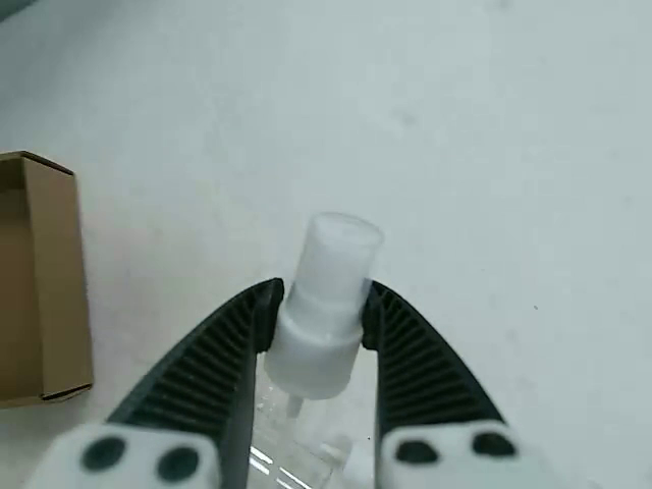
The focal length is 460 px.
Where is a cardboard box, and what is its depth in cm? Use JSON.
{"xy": [41, 276], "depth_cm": 28.2}
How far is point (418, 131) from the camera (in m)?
0.320
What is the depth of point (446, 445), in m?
0.075
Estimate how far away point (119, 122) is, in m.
0.336
